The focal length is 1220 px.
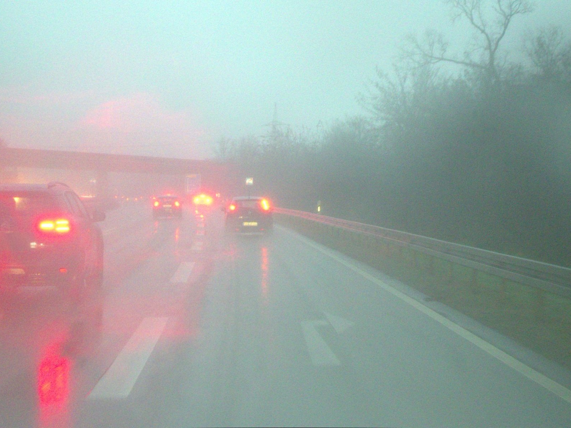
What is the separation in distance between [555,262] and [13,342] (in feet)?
86.1

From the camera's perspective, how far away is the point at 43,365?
15130mm

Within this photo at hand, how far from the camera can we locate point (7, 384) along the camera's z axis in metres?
15.1

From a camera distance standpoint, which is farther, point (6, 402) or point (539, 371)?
point (6, 402)

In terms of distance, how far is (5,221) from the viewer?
15228mm

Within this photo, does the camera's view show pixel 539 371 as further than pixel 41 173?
No

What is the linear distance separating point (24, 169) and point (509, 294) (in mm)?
8234

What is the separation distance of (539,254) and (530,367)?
29.6 metres

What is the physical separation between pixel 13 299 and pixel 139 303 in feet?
5.08

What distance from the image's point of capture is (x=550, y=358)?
462 inches

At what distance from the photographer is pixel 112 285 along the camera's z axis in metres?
15.5

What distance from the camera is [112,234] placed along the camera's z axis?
15510 mm

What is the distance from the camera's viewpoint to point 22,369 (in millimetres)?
15130

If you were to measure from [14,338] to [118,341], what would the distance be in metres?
1.28

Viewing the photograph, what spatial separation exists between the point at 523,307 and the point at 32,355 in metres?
6.52

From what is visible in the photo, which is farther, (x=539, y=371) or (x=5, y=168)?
(x=5, y=168)

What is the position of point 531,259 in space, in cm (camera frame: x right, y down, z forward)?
(810, 147, 4022)

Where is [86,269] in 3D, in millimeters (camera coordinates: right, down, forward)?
(-2534, 700, 15552)

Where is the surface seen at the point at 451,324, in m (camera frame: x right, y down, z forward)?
(1.97, 1.30, 14.50)

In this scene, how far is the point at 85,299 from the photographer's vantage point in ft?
50.6

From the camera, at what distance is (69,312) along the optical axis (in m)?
15.3
